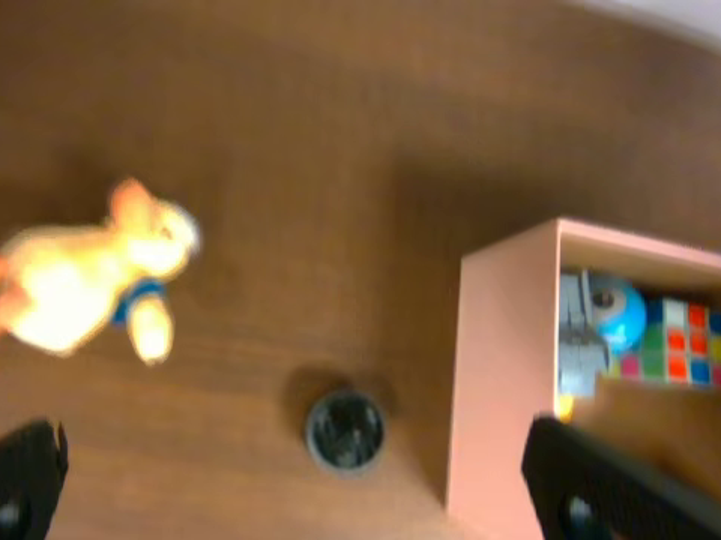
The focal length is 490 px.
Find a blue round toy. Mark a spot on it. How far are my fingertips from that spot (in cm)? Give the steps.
Where the fingertips would meet: pixel (295, 443), depth: about 9.5 cm
Blue round toy: pixel (618, 320), depth: about 33.2 cm
Forward = object depth - fingertip depth = 33.2 - 9.5 = 23.7 cm
Right of the fingertips: about 21.9 cm
Down from the fingertips: about 0.0 cm
Straight-line distance = sqrt(forward^2 + right^2 + down^2) = sqrt(23.7^2 + 21.9^2 + 0.0^2) = 32.3 cm
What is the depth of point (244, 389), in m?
0.321
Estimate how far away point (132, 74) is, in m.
0.352
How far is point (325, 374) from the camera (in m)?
0.335
